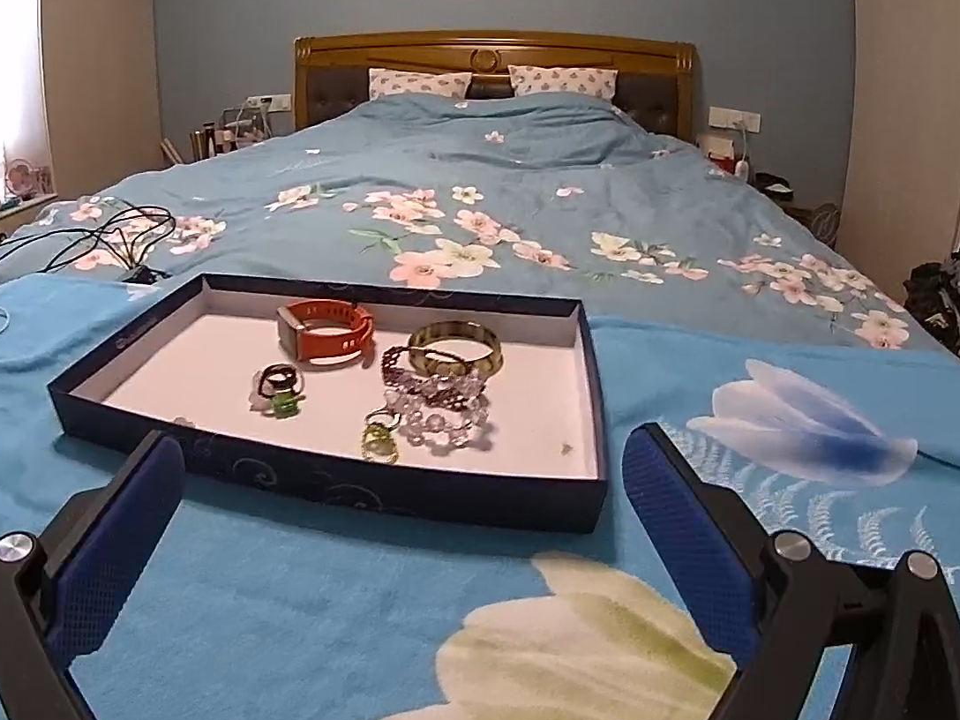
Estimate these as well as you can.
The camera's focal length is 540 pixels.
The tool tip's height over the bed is ninety-eight millimetres.
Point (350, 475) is twenty-one millimetres above the bed.
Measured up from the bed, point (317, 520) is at zero millimetres.
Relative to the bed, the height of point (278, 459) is twenty-three millimetres.
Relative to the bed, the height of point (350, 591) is zero millimetres.
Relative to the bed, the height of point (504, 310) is eighteen millimetres.
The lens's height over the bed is one hundred eighty-three millimetres.
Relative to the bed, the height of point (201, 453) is sixteen millimetres.
